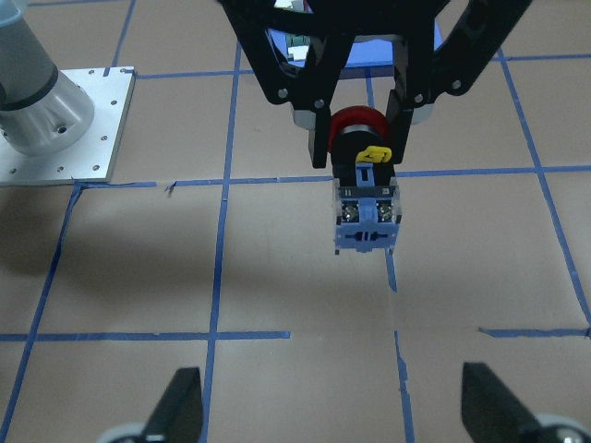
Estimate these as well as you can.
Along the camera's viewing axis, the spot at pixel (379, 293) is 57.1 centimeters out.
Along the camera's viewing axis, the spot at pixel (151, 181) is 68.5 centimeters out.
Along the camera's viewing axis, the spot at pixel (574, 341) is 52.5 centimeters out.
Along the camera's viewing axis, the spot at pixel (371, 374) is 52.3 centimeters out.
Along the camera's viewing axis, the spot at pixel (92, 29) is 88.2 centimeters out.
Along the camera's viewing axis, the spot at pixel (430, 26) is 19.6 centimeters out.
